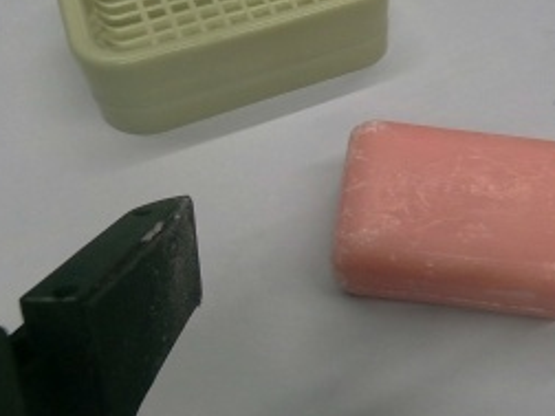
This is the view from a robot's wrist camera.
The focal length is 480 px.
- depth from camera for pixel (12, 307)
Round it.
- 6 inches
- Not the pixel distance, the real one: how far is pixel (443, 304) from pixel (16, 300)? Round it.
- 5 inches
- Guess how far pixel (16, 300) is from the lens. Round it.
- 6 inches
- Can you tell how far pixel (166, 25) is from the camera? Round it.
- 8 inches
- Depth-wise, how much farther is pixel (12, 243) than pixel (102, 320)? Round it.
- 4 inches
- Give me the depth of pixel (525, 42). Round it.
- 8 inches
